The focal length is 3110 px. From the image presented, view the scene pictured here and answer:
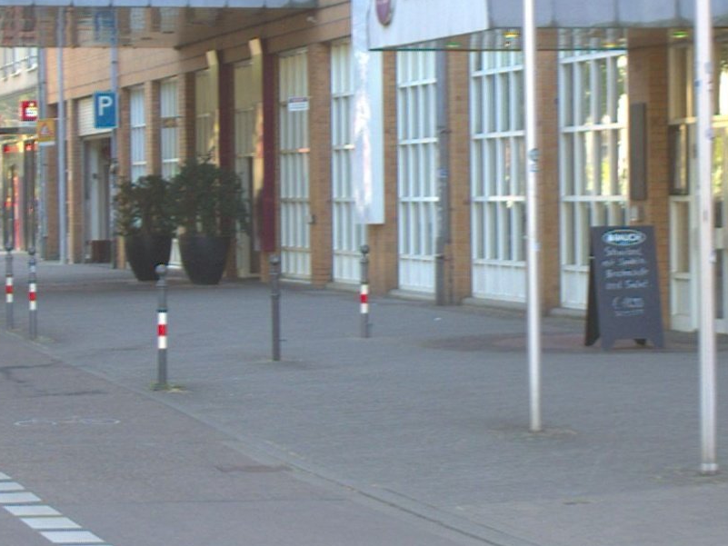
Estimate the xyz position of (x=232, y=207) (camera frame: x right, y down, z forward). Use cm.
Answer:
(-217, -108, 5129)

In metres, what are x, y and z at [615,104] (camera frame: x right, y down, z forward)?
(2.86, -1.90, 35.70)

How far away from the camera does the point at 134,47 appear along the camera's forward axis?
68848 millimetres

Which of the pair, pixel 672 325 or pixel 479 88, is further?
pixel 479 88

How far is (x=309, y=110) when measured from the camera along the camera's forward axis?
51559 millimetres

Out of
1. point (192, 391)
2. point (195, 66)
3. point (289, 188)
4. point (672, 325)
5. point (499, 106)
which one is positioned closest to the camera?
point (192, 391)

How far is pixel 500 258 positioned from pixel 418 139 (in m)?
4.18

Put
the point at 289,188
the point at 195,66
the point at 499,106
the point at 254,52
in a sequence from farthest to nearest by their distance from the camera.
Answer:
1. the point at 195,66
2. the point at 254,52
3. the point at 289,188
4. the point at 499,106

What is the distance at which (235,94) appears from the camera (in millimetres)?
58522

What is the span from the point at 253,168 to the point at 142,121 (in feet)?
50.3

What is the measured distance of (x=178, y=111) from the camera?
6294cm

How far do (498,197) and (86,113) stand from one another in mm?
39214

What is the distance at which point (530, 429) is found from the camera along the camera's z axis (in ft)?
68.5

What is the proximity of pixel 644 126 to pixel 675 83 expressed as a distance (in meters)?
1.98

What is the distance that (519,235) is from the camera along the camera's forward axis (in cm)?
3944

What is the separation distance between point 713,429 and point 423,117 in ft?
78.7

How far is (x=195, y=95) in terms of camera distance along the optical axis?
62.7m

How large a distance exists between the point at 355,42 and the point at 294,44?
12.6 ft

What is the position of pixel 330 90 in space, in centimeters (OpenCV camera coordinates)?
(-55, -293, 5031)

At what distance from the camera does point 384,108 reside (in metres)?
46.6

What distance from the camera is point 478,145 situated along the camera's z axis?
4024cm

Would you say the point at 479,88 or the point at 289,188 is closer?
the point at 479,88
